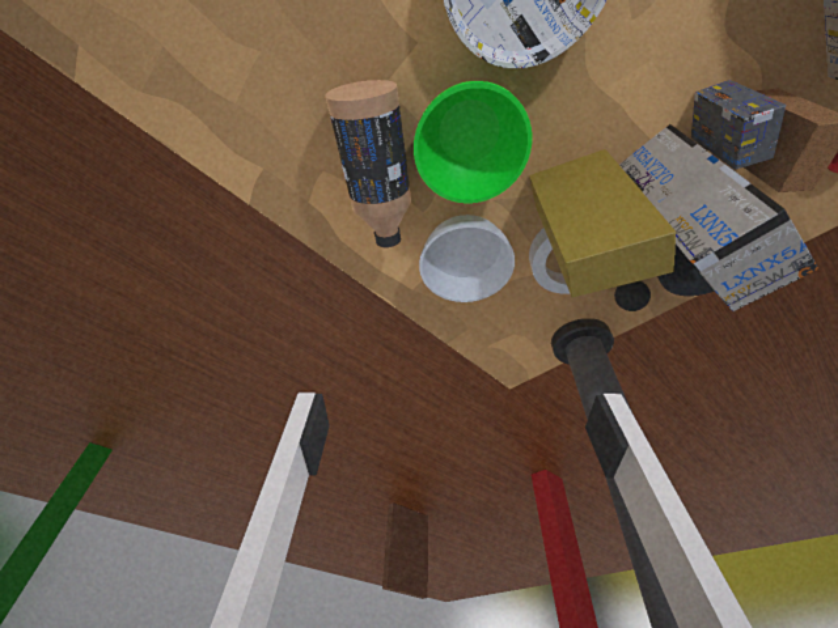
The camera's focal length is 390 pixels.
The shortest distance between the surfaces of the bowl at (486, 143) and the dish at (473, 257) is 1.2 in.
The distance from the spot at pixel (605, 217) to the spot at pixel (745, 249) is 3.9 in.
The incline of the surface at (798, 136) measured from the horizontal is 90 deg.
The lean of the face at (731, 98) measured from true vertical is 0 deg.
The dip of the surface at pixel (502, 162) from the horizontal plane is 60 deg.
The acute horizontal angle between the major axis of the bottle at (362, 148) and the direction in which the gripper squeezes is 85 deg.
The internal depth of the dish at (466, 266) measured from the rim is 1.5 in.
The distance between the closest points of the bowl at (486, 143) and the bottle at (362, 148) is 0.4 in.
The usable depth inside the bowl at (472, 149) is 1.8 in.
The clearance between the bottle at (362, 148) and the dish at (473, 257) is 1.1 in.
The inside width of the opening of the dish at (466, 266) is 4.3 in.
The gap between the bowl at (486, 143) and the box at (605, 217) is 1.1 in.
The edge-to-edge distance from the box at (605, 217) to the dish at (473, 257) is 1.6 in.
